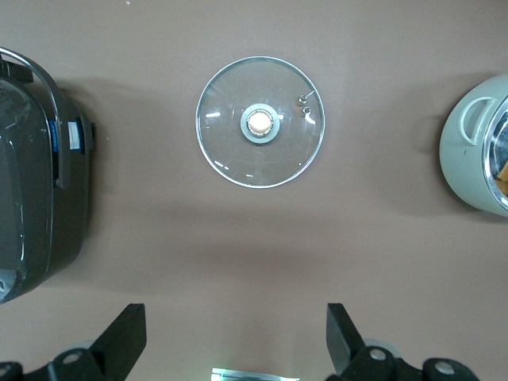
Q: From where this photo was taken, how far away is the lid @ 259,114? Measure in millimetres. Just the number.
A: 515
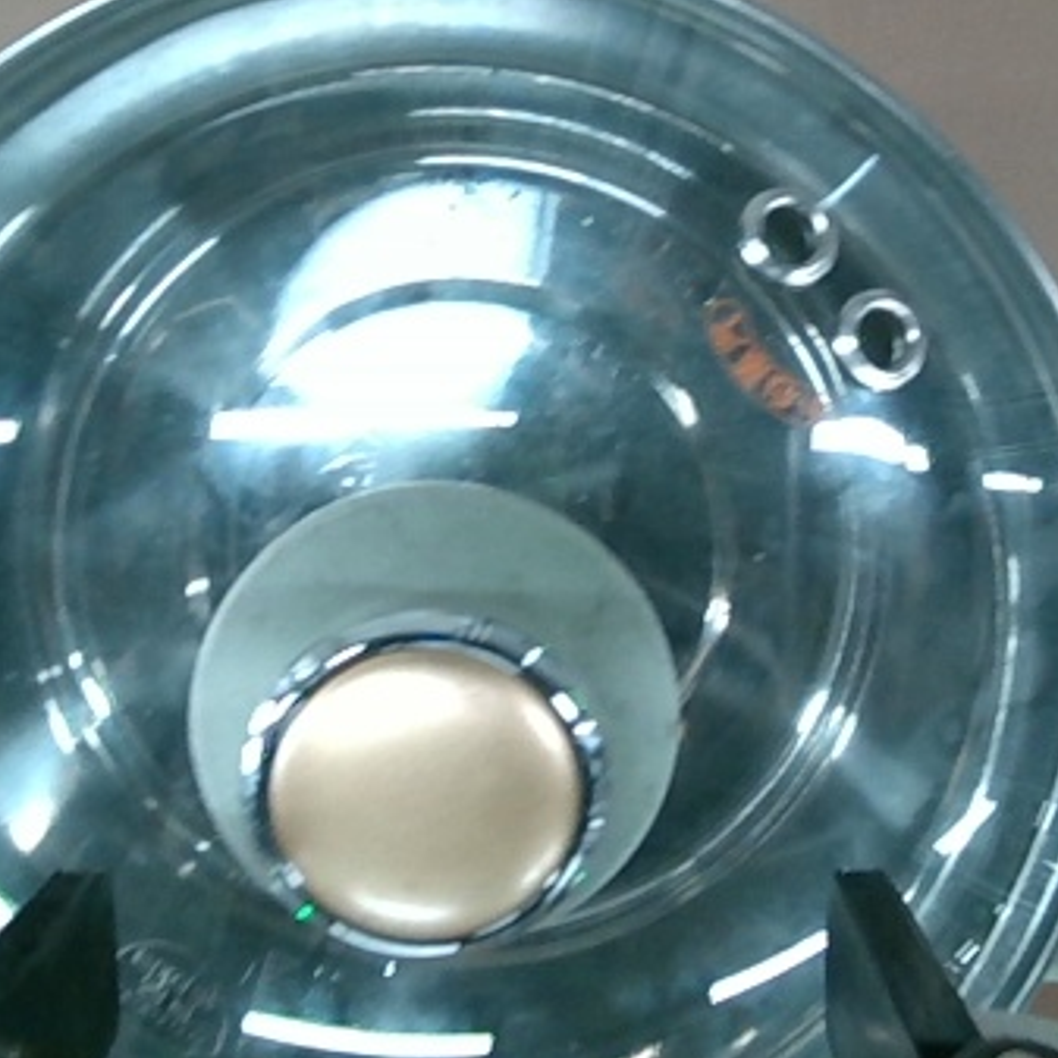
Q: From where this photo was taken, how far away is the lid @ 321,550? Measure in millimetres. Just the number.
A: 167
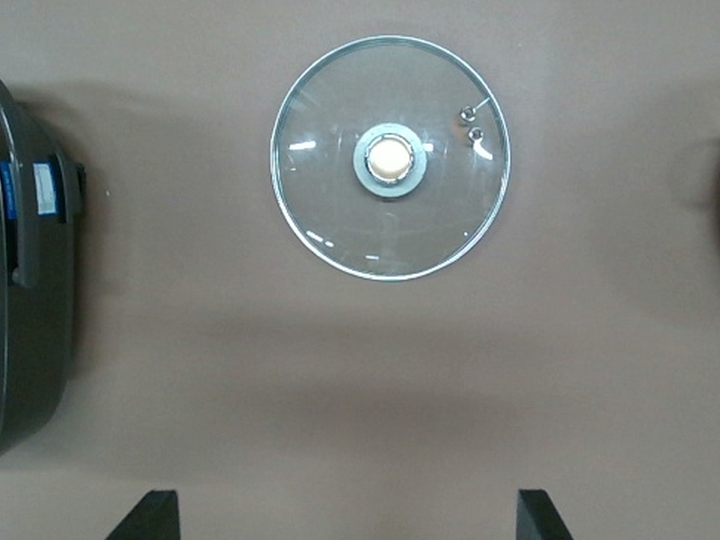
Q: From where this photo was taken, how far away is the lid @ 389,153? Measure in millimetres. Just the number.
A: 519
